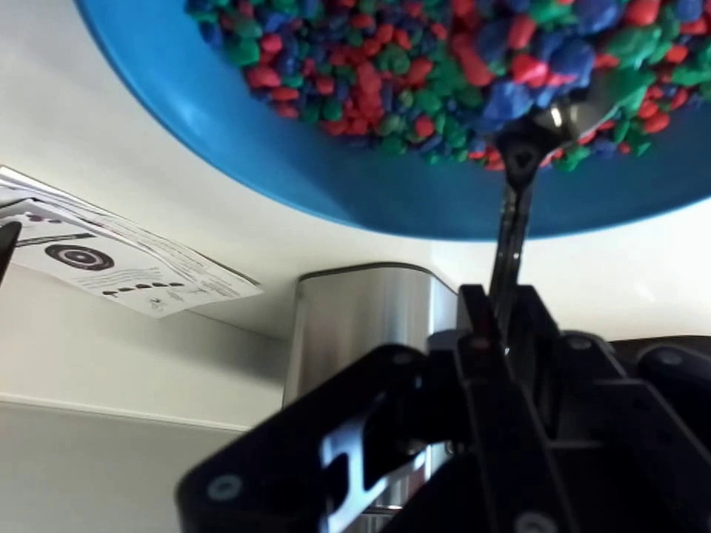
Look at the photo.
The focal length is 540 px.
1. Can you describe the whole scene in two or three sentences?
A black robotic gripper reaches up from the bottom of the view, holding a spoon whose end is among red, green and blue pebble-like pieces in a blue bowl. The bowl is on a pale surface, with a shiny metallic object below it. At the left are some printed papers with black markings.
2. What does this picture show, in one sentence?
A black gripper holds a spoon over a round container of small colourful pieces on a pale surface.
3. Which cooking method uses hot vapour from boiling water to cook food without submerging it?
Steaming
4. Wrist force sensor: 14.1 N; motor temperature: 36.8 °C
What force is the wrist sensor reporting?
14.1 N
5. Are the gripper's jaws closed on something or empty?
Closed on a handle
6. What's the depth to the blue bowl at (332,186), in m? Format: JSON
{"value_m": 0.18}
